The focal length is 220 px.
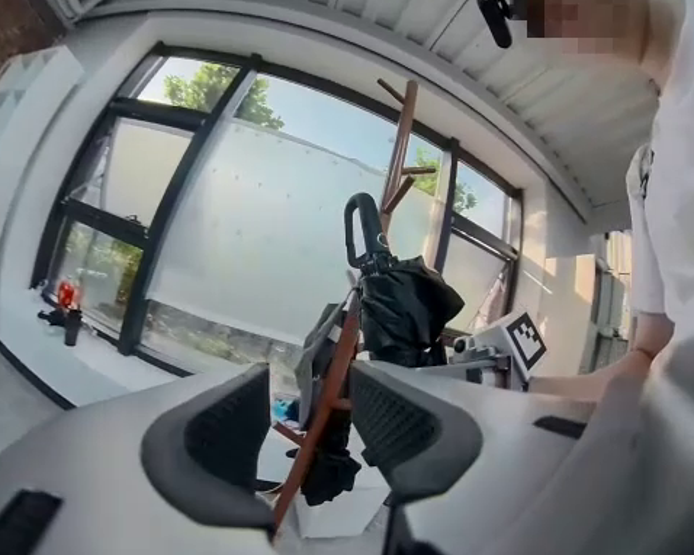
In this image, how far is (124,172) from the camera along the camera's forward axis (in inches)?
36.45

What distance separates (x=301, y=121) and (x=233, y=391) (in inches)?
65.13

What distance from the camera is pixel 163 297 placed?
3.273ft

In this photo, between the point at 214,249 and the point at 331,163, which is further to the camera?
the point at 331,163

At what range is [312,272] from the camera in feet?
4.161

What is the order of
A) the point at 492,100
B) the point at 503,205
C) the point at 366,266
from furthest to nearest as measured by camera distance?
the point at 503,205 > the point at 492,100 > the point at 366,266

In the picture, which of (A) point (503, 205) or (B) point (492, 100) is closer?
(B) point (492, 100)

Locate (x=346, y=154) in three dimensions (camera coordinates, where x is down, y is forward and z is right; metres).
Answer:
(-0.830, 1.357, 0.012)

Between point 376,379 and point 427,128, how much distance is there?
201.4cm

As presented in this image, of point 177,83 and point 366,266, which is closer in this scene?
point 366,266

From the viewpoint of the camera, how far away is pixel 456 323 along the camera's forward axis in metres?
1.717

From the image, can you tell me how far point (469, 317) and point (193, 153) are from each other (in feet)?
7.659

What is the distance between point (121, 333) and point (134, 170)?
106.9 centimetres

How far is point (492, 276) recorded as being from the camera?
1795 mm

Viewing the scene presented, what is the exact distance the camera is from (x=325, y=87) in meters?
1.283

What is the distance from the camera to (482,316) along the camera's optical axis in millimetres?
1821

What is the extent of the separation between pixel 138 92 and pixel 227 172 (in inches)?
46.16

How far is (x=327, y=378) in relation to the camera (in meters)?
0.394

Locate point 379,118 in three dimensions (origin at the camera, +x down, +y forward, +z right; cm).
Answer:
(-122.2, 146.0, 28.7)

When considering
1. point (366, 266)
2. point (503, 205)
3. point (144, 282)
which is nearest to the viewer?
point (366, 266)

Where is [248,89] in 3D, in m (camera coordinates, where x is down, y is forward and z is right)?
(-1.352, 1.144, -0.666)

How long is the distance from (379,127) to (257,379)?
1.838 metres

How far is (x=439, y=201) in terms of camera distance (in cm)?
153.5
